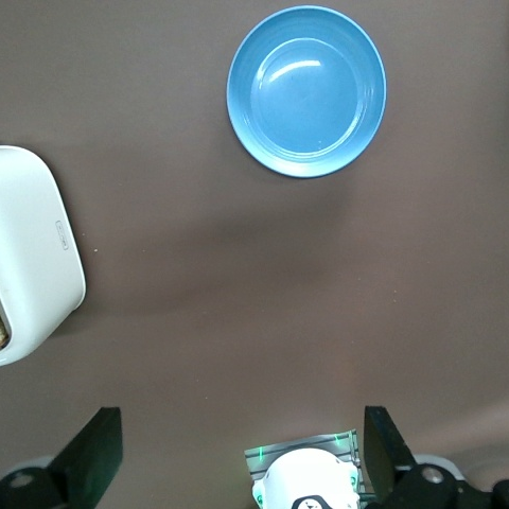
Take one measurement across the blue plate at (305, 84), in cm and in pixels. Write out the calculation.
True span: about 19.6 cm
Opposite edges: (227, 91), (385, 91)
Apparent span = 385 - 227 = 158 px
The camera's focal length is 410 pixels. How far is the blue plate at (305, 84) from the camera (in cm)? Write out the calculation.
Distance from the camera = focal length * true span / apparent span = 410 * 19.6 / 158 = 50.9 cm
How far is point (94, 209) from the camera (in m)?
0.55
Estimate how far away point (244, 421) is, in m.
0.68
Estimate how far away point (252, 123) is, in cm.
52.4
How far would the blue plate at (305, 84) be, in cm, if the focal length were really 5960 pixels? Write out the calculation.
Distance from the camera = focal length * true span / apparent span = 5960 * 19.6 / 158 = 739.3 cm
